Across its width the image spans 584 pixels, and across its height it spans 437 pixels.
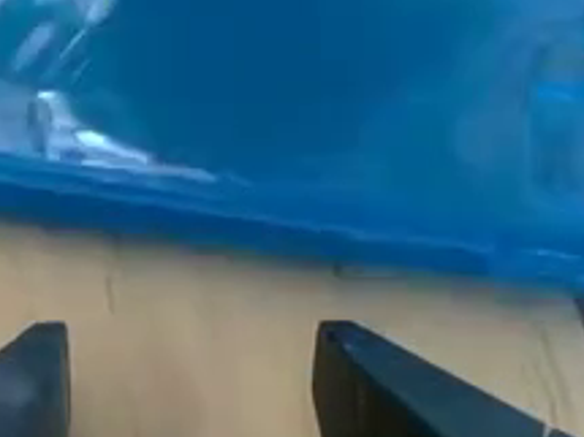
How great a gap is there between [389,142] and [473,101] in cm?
1.5

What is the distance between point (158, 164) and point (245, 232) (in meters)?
0.016

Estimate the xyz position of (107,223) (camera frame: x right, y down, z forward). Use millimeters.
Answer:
(-27, 1, 125)

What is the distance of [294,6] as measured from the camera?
141 mm

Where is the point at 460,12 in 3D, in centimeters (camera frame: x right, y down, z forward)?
(2.5, -3.3, 14.6)

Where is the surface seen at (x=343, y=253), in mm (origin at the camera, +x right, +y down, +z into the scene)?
(6, 5, 128)

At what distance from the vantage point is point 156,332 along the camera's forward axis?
122mm

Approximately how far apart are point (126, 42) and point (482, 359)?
0.225 feet

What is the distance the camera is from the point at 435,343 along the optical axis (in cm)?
12.8

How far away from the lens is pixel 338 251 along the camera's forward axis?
12.7 centimetres

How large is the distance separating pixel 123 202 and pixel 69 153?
11mm

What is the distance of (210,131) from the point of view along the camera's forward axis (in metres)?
0.129

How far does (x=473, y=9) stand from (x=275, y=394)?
69 mm

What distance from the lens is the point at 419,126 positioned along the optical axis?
0.446 feet

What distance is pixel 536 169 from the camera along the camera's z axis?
0.448ft

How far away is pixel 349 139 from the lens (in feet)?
0.435

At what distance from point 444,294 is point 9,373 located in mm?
67

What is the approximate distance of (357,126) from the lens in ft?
0.439
